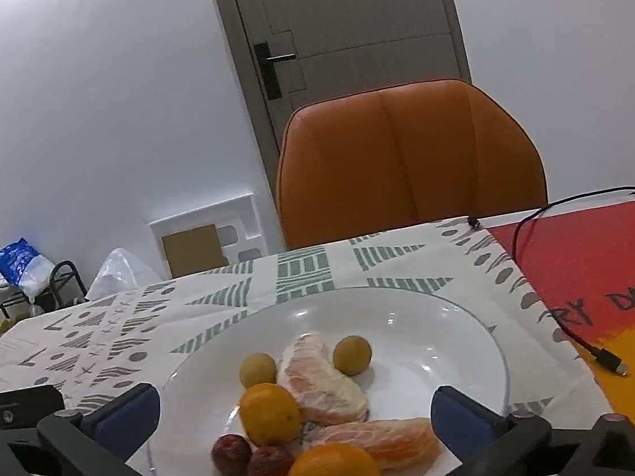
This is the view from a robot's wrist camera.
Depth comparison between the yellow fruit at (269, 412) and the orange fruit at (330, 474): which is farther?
yellow fruit
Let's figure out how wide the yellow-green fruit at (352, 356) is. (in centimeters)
2.6
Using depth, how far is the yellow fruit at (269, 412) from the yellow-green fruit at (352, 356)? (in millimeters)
70
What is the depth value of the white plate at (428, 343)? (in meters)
0.260
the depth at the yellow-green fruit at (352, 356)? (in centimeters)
26.6
